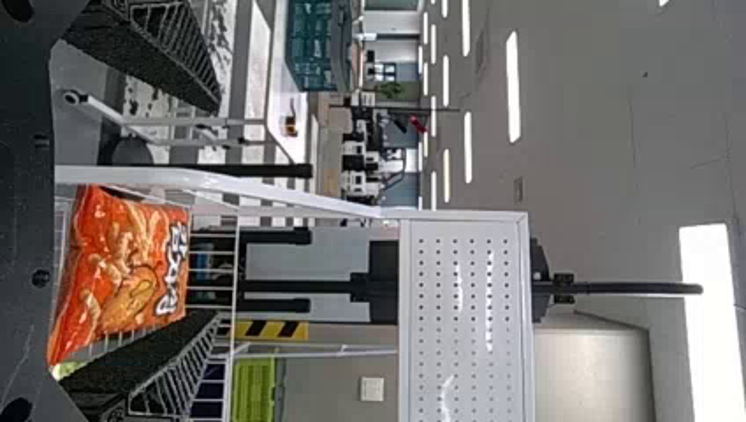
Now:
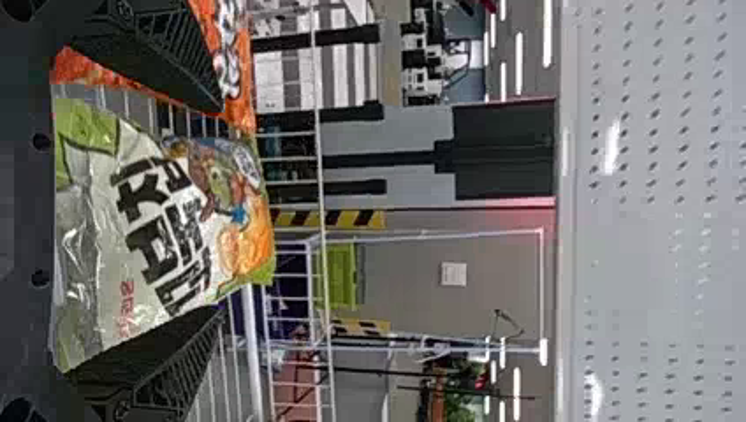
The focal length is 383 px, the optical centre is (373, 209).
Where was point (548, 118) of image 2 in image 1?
hidden
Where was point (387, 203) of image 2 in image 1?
[312, 317]
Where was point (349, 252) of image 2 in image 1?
[269, 367]
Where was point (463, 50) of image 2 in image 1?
[399, 156]
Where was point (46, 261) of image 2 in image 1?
on the gripper
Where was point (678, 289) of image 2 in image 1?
out of view
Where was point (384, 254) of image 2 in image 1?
[306, 367]
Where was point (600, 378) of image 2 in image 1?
out of view
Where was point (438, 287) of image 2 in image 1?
[357, 403]
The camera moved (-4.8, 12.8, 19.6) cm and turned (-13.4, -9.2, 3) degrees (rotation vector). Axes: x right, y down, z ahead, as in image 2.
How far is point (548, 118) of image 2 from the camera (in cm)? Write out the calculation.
In image 1: hidden, so can't triangulate
Estimated depth ~ 127.1 cm
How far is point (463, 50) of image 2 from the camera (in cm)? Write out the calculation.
In image 1: (399, 156)
Lens distortion: small
With the camera's turn undone = (399, 156) rotated by (13.4, 9.2, -3) degrees = (460, 54)
Parallax in y = 54 - 50 = 4 px, too small to triangulate
Estimated depth ~ 1022.0 cm
